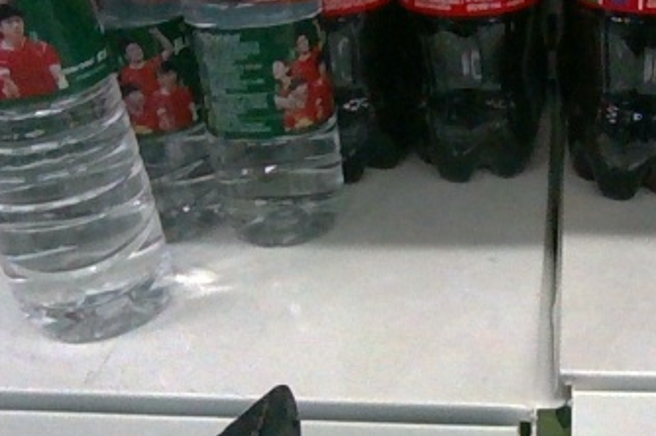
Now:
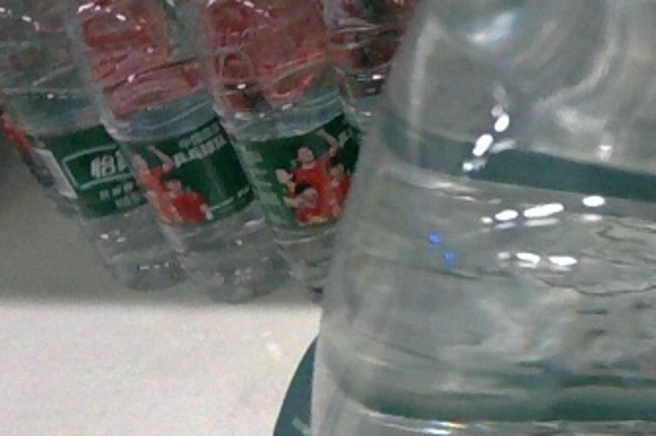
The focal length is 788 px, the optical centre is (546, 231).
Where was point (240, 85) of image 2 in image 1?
out of view
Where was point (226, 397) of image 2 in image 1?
[14, 320]
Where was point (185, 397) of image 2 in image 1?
out of view
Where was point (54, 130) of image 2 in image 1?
out of view
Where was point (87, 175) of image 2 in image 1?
out of view
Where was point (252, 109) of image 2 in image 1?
out of view
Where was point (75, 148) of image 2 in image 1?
out of view
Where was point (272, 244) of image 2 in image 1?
hidden
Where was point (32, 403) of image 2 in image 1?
out of view
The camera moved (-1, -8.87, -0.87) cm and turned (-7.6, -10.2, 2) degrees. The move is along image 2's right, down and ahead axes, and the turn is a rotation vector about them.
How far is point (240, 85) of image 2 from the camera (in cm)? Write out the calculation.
In image 1: out of view, so can't triangulate
Estimated depth ≈ 36.1 cm
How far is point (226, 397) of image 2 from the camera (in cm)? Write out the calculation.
In image 1: (14, 320)
Lens distortion: small
Without the rotation = (14, 320) rotated by (7.6, 10.2, -2) degrees = (202, 226)
Disparity in y = 226 - 397 = -171 px
Pixels from centre = 226 - 231 = -5 px
Depth = (focal length · move down - pixels from centre · move ahead) / disparity = (788 · (-8.87) - (-5) · (-0.87)) / (-171) = (-6989.56 - 4.35) / (-171) = -6993.91 / (-171) = 40.9 cm
